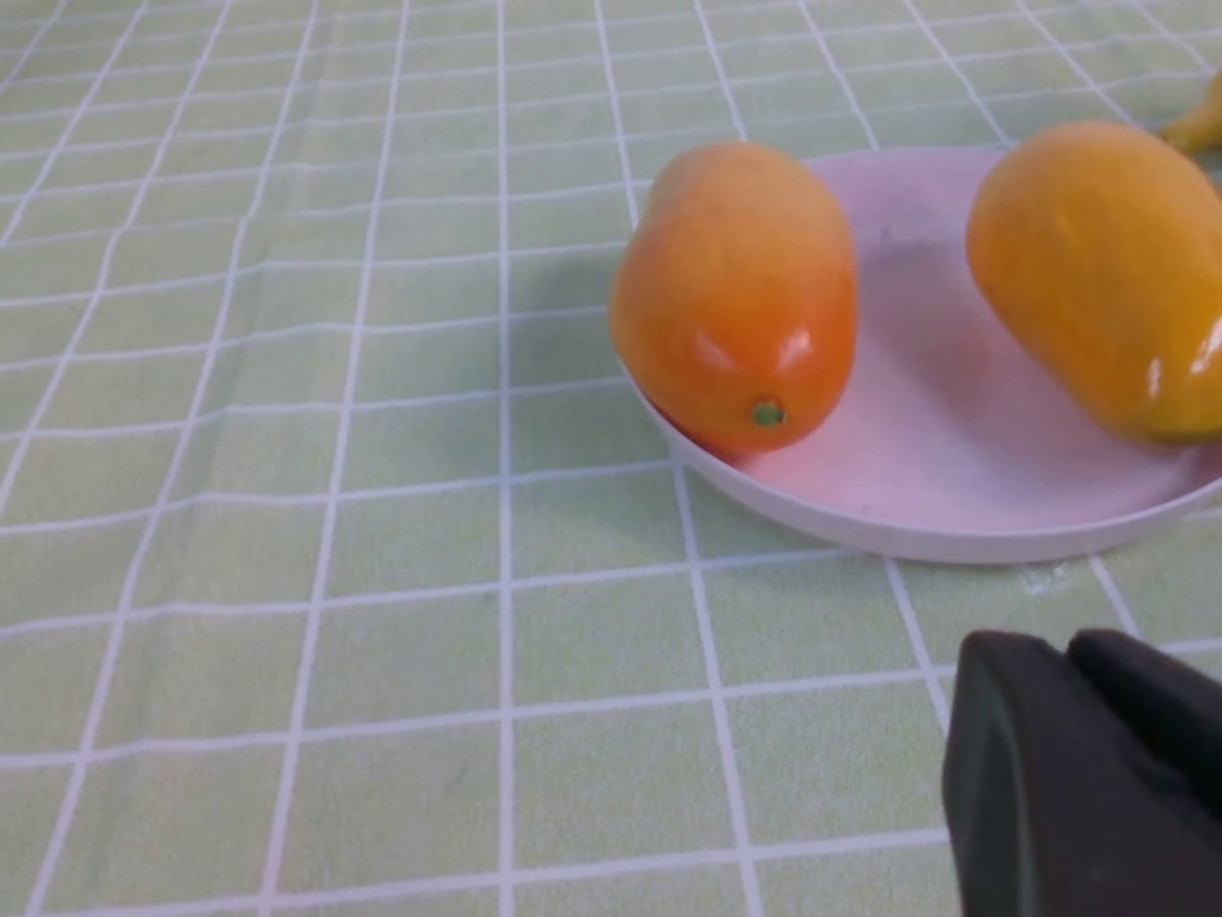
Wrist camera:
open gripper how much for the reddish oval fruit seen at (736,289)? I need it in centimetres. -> 6.6 cm or so.
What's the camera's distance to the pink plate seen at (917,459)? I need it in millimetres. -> The camera is 312 mm from the pink plate seen at (917,459).
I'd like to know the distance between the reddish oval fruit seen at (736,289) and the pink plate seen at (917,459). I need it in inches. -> Looks like 2.9 in.
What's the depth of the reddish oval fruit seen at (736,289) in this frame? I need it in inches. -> Somewhere near 11.1 in.
